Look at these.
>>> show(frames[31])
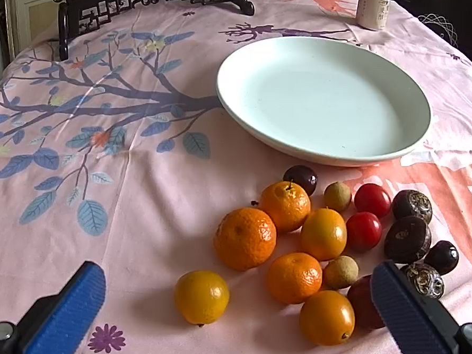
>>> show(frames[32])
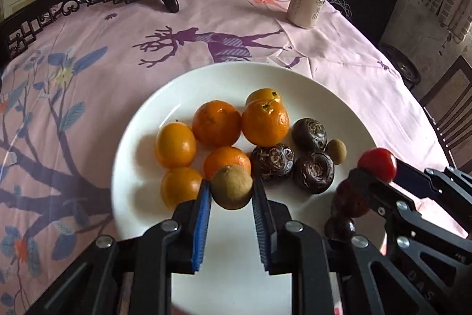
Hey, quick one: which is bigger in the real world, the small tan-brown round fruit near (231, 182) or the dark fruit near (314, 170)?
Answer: dark fruit
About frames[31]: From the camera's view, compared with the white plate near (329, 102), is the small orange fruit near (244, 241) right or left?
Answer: left
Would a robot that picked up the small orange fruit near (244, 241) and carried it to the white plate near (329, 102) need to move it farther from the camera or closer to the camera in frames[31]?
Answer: farther
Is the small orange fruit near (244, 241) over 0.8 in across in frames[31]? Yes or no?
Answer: Yes
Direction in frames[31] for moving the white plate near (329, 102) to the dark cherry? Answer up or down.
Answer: down
